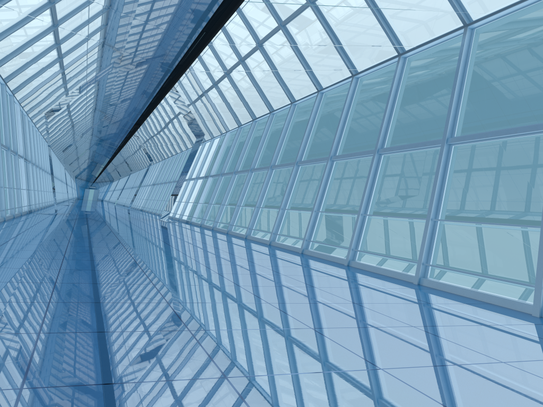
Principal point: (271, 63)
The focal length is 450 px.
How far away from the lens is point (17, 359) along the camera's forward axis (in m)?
2.50

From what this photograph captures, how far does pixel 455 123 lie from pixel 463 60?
49.7 inches

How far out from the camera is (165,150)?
2992 centimetres

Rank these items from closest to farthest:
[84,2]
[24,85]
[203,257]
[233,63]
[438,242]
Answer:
[84,2], [203,257], [233,63], [24,85], [438,242]

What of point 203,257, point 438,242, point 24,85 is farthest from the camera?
point 438,242

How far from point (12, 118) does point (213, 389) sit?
1820 centimetres

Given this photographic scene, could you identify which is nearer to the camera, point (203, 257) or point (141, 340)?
point (141, 340)

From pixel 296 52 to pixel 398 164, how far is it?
36.4 meters

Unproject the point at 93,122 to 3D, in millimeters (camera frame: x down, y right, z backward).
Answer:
(2513, -7596, -19112)

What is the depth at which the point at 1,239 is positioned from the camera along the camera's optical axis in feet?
27.4

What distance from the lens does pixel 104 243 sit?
9.03 meters

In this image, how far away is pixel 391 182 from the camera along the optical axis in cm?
4094

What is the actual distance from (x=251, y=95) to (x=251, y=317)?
9.52 metres

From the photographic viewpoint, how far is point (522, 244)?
45.9 metres

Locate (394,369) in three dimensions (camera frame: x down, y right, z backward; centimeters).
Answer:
(192, 77, -281)

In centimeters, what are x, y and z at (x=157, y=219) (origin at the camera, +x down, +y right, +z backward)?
(805, -591, -2323)

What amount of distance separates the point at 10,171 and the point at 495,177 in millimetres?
46298

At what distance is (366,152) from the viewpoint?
32.1ft

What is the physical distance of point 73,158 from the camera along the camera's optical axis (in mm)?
42778

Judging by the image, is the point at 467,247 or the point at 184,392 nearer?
the point at 184,392

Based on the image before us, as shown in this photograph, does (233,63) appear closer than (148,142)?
Yes

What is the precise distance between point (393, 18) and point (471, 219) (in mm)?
44426

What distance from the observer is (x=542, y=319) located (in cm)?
478
